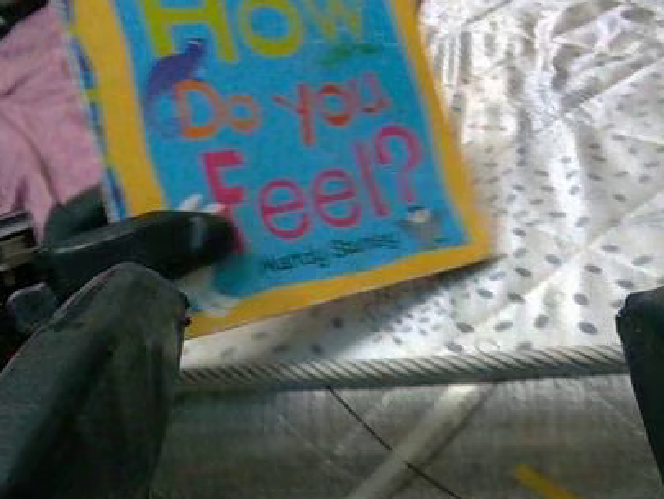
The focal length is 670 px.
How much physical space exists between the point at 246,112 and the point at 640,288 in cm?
18.9

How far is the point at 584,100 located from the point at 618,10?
0.157 meters

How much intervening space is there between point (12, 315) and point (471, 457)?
0.602ft

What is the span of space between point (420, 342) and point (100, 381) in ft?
0.772

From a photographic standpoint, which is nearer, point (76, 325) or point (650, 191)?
point (76, 325)

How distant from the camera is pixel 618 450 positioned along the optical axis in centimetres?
25.4

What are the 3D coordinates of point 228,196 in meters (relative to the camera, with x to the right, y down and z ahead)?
(-0.043, -0.022, 0.282)

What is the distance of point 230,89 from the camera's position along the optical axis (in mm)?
293

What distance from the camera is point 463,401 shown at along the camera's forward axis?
27.0 centimetres

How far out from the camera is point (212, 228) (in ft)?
0.857

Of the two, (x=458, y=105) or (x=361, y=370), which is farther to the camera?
(x=458, y=105)

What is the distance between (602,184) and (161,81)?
23.0 centimetres

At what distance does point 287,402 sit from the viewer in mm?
293

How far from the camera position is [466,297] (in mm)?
308

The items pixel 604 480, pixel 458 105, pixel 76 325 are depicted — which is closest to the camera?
pixel 76 325

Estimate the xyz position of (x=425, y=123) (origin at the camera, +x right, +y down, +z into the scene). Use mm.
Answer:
(46, -61, 323)

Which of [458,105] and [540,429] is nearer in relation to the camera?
[540,429]

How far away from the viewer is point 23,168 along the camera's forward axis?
1.422 ft

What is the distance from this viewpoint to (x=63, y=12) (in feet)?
0.914

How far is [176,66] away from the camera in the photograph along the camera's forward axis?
0.287 m

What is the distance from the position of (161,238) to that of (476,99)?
0.293 meters

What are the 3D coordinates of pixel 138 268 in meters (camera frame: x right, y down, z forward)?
(-0.028, 0.003, 0.096)

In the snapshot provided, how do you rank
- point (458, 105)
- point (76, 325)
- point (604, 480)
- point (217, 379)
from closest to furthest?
point (76, 325)
point (604, 480)
point (217, 379)
point (458, 105)
